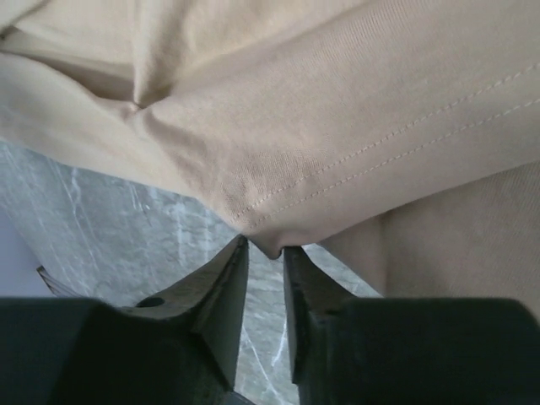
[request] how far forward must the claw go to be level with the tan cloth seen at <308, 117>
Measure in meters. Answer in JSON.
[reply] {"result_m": 0.02}
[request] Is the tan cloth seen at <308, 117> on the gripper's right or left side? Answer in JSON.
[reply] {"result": "right"}
